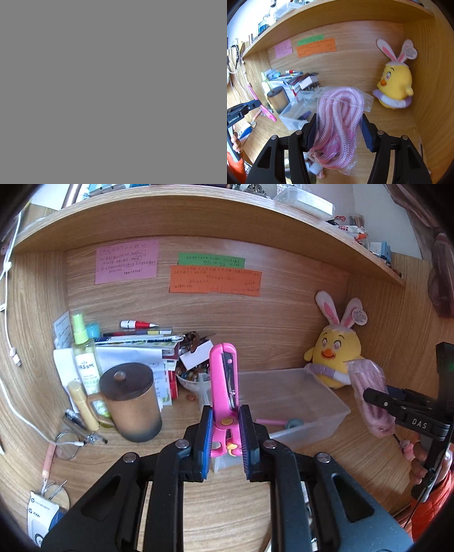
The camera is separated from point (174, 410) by 33.8 centimeters.
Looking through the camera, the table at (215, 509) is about 17.8 centimeters away.
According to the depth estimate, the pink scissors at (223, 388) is 11.2 centimeters from the camera.
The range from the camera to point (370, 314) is 36.4 centimeters.
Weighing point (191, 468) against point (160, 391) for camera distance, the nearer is point (191, 468).
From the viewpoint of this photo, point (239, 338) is 44.1 centimeters away.
